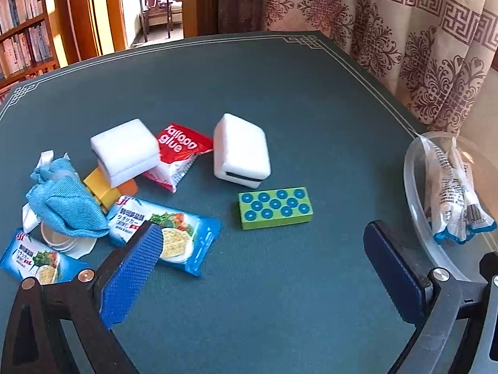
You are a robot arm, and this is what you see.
Input: Tell me the actual length of the green block at 268,208. Use centimetres.
Output: 6.2 centimetres
Input: How wide is the green block at 268,208 from the gripper's point of view, in centimetres?
Output: 3.2 centimetres
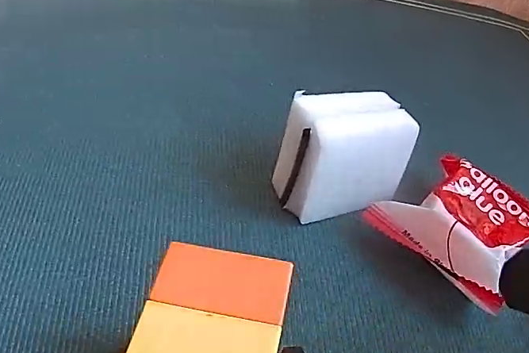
Input: Tell me the actual length of the toy block at 231,284. Use centimetres.
Output: 3.1 centimetres
